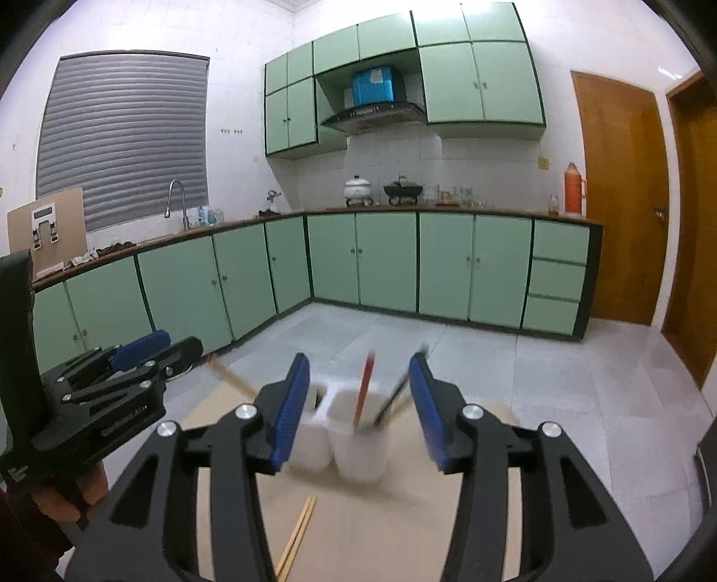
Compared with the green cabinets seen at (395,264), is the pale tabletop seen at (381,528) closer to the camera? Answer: yes
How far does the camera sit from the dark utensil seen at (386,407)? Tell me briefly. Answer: 0.26 meters.
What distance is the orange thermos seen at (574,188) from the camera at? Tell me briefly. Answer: 1.19 meters or so.
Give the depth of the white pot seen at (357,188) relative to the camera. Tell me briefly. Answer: Estimated at 2.05 meters.
